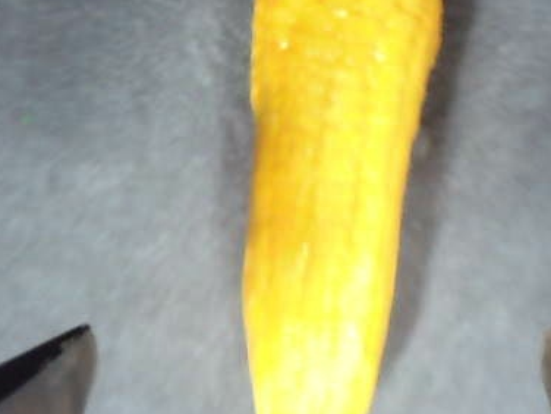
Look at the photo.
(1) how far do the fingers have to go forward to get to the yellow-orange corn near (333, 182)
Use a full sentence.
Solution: Looking down the gripper's axis, the fingertips are behind the yellow-orange corn near (333, 182) by 0.024 metres.
